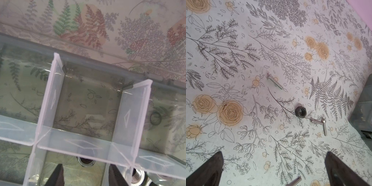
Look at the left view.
- what's the forward distance to the pale dividers at [49, 100] from the fingertips along the tool axis
A rough figure will do.
- 22 mm
- Would you need to slide right to line up with the pale dividers at [49, 100]? (Y/N)
- N
- Homework: given the wrist camera view, must the robot's hand move up or down to point directly at the pale dividers at [49, 100]?
- up
